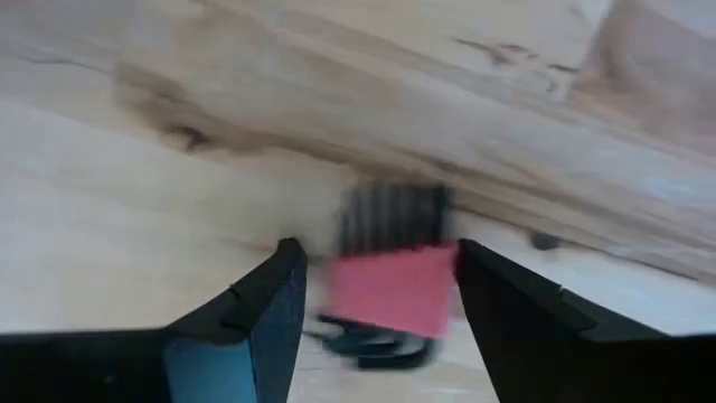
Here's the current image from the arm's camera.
the spot at (631, 40) distance from lens - 89 millimetres
the spot at (605, 232) z distance from camera - 105 millimetres
measured depth of the spot at (496, 236) - 106 millimetres
lens-to-spot at (517, 208) distance - 103 millimetres
the spot at (153, 168) z-depth - 102 millimetres
the spot at (233, 314) depth - 63 millimetres
the spot at (462, 374) depth estimate - 122 millimetres
